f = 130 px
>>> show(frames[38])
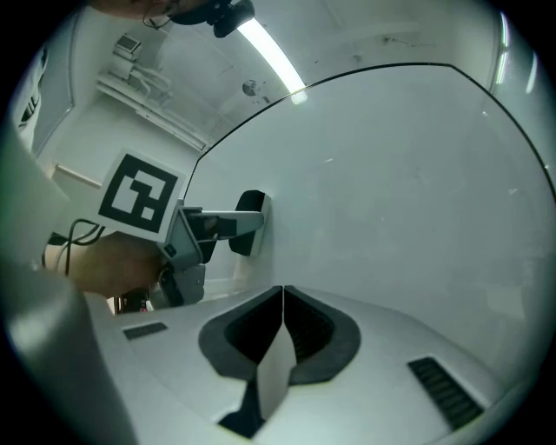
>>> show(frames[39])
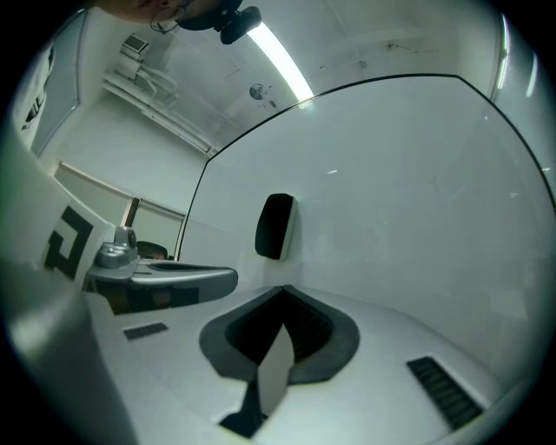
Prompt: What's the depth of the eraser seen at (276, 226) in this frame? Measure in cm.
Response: 21.5

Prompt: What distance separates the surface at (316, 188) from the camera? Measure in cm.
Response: 22.9

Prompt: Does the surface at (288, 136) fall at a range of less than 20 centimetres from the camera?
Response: No

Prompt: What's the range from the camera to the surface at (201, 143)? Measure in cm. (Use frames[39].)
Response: 163.0

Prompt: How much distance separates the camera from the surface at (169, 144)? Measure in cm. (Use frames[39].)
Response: 156.2

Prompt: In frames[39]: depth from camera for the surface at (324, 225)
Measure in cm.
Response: 20.1

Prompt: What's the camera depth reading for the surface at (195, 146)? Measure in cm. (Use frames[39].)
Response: 163.6

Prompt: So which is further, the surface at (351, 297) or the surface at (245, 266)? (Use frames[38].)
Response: surface at (245, 266)

